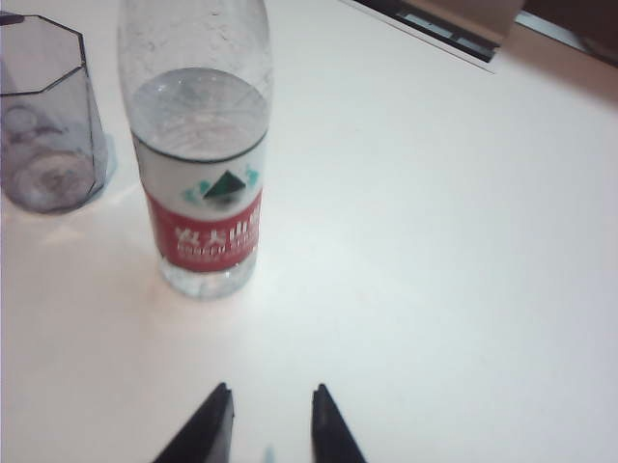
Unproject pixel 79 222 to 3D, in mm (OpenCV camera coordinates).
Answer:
(-161, -5, 303)

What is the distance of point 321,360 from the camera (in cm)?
27.3

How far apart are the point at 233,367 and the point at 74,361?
8.8cm

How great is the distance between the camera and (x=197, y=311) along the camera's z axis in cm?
27.9

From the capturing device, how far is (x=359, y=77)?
47.2 centimetres

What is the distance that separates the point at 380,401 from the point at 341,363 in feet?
0.106

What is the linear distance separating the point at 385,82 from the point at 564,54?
0.292 metres

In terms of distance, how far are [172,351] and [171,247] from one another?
0.067 metres

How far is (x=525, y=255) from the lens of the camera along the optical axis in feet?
1.173

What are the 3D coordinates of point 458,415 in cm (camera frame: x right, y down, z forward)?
(8.7, 11.3, 26.8)

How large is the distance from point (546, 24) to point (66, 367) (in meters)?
0.688

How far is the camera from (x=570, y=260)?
0.363 m

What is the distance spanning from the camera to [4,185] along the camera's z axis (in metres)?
0.284

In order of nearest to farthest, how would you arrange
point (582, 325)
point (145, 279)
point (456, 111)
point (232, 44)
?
1. point (232, 44)
2. point (145, 279)
3. point (582, 325)
4. point (456, 111)

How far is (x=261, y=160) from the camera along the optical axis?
0.213 meters

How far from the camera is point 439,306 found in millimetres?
313

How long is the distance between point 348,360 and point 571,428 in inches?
5.74

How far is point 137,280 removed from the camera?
285mm

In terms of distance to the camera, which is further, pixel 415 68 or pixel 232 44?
pixel 415 68

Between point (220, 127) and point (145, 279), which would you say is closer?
point (220, 127)

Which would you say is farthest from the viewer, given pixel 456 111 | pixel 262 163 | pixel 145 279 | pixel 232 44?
pixel 456 111

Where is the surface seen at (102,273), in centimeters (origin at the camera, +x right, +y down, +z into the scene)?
(-13.6, 2.8, 28.3)

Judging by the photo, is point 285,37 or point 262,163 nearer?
point 262,163
